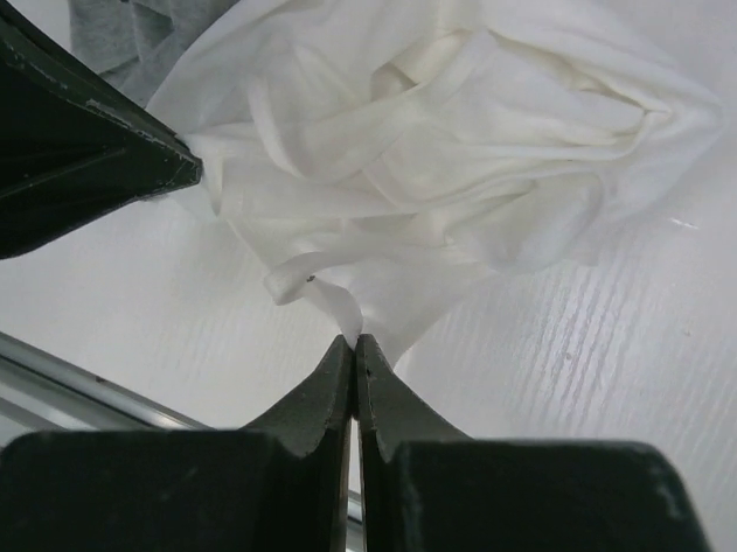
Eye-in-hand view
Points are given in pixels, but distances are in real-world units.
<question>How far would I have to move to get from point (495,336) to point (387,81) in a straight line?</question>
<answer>It comes to 12.4 cm.</answer>
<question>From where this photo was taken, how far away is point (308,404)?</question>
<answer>That's 8.9 cm.</answer>
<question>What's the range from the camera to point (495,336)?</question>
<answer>It's about 21.4 cm away.</answer>
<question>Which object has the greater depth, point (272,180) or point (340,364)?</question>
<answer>Point (272,180) is more distant.</answer>
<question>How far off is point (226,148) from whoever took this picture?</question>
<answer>The depth is 17.9 cm.</answer>
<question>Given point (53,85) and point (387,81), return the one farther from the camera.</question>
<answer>That's point (387,81).</answer>
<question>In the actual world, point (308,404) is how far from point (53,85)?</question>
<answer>I get 10.9 cm.</answer>
